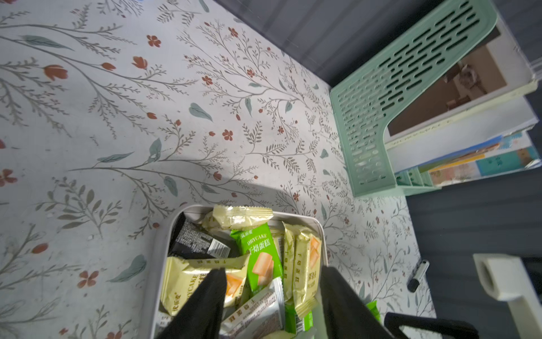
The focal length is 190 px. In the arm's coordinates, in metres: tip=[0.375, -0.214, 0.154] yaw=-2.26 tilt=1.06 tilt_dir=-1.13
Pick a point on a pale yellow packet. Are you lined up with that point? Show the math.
Pale yellow packet: pixel (188, 279)
Spot straight below the gripper: (202, 272)
Gap right in the picture ≈ -0.010 m
Gap up in the picture ≈ -0.005 m
Picture right, in the arm's axes = (cos(yaw), sin(yaw)) = (cos(-2.26), sin(-2.26)) = (-0.636, -0.772)
Picture up, in the arm's axes = (-sin(yaw), cos(yaw)) = (0.772, -0.636)
Move = gap right × picture right + gap up × picture up = -0.010 × (-0.636, -0.772) + (-0.005) × (0.772, -0.636) = (0.003, 0.011) m
Goal = tip + move = (0.375, -0.214) + (0.003, 0.011) = (0.378, -0.203) m
Length of the move = √(0.003² + 0.011²) = 0.011 m
Lined up (within 0.02 m)? 0.011 < 0.02, so yes
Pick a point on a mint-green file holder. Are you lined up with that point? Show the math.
Mint-green file holder: pixel (363, 117)
Spot straight below the gripper: (202, 272)
Gap right in the picture ≈ 0.299 m
Gap up in the picture ≈ 0.276 m
Picture right, in the arm's axes = (cos(yaw), sin(yaw)) = (cos(-2.26), sin(-2.26)) = (-0.636, -0.772)
Picture up, in the arm's axes = (-sin(yaw), cos(yaw)) = (0.772, -0.636)
Move = gap right × picture right + gap up × picture up = 0.299 × (-0.636, -0.772) + 0.276 × (0.772, -0.636) = (0.023, -0.406) m
Goal = tip + move = (0.375, -0.214) + (0.023, -0.406) = (0.398, -0.620) m
Length of the move = √(0.023² + (-0.406)²) = 0.407 m
Lined up (within 0.02 m)? 0.407 ≥ 0.02, so no
